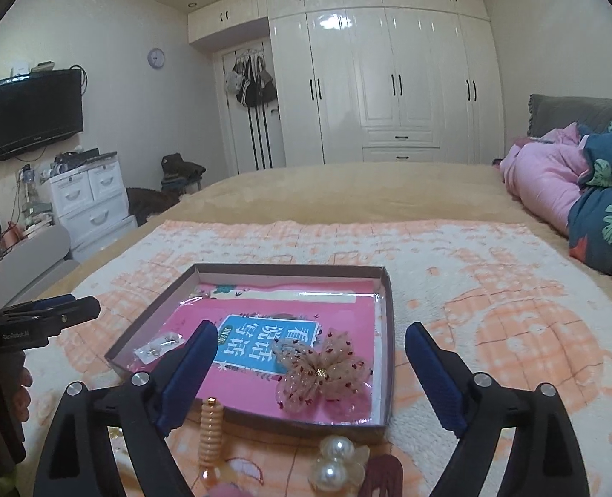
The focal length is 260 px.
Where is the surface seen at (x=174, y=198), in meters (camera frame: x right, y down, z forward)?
(-0.946, -0.365, 1.691)

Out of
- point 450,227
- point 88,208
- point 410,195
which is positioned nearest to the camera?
point 450,227

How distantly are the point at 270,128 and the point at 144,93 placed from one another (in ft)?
5.320

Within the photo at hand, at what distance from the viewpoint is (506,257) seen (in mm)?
368

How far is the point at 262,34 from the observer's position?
2.336 m

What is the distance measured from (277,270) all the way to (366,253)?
0.512 feet

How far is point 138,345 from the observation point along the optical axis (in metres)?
0.270

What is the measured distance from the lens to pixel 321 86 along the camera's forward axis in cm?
221.9

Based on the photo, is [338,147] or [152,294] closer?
[152,294]

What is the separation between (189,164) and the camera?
222.2 cm

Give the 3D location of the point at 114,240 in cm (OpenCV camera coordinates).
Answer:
(-116.2, -5.8, 128.0)

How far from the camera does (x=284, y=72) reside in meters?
2.210

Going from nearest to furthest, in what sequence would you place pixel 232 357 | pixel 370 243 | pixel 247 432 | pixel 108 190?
pixel 247 432, pixel 232 357, pixel 370 243, pixel 108 190

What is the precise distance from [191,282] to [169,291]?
0.173 ft

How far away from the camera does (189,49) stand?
2.165 metres

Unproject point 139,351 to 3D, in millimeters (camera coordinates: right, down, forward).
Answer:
(-205, 125, 255)

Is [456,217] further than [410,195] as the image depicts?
No

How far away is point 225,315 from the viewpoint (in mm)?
332

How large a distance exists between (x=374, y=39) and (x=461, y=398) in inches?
111.74

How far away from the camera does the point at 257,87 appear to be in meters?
2.725

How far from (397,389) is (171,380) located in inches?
8.12

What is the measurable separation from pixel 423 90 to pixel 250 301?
260.8cm

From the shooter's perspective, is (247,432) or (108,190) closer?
(247,432)
